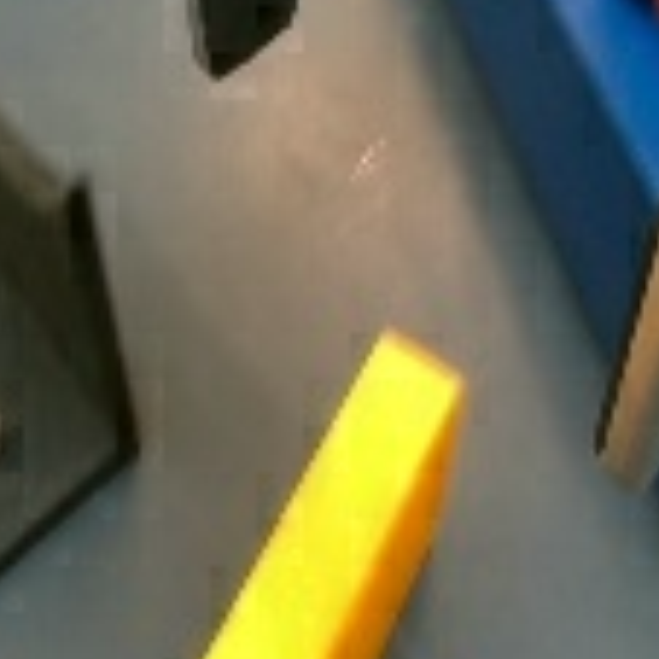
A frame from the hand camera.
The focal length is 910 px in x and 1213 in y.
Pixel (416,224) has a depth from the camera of 0.28 m.
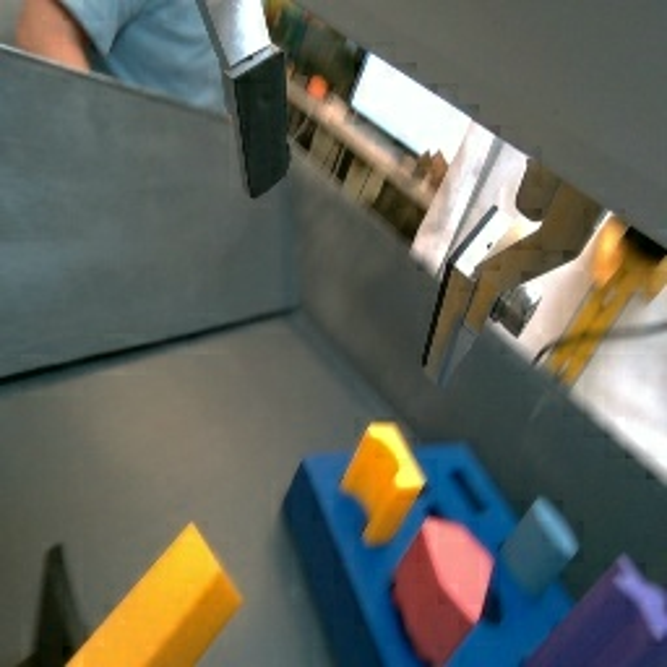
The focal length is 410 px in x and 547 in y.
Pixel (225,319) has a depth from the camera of 0.50 m.
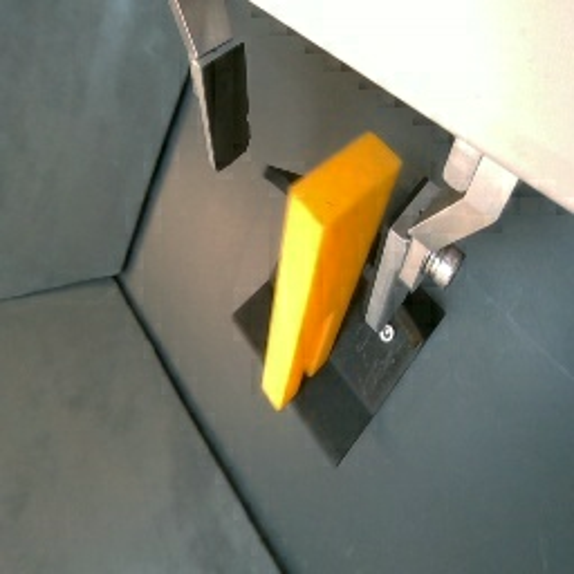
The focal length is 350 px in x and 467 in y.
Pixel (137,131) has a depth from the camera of 0.36 m.
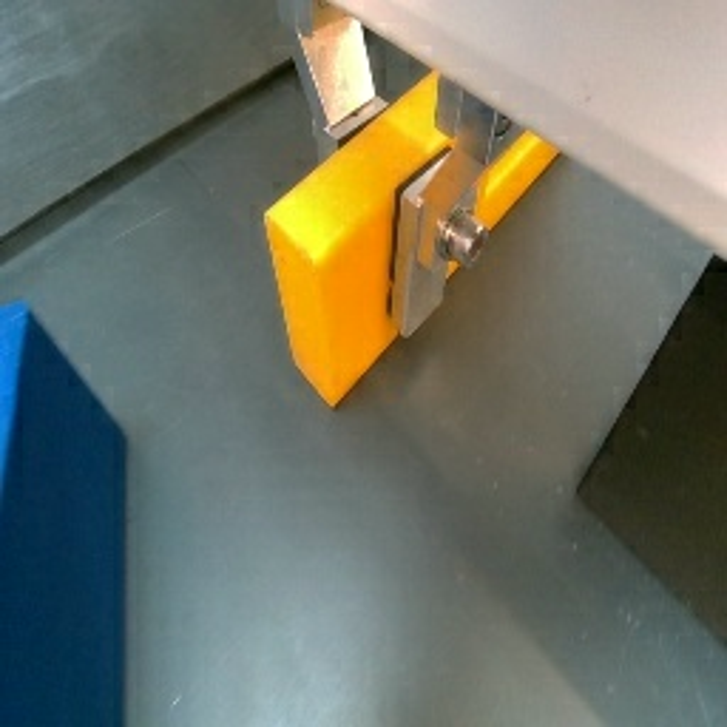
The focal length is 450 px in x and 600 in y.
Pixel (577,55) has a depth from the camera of 0.06 m.
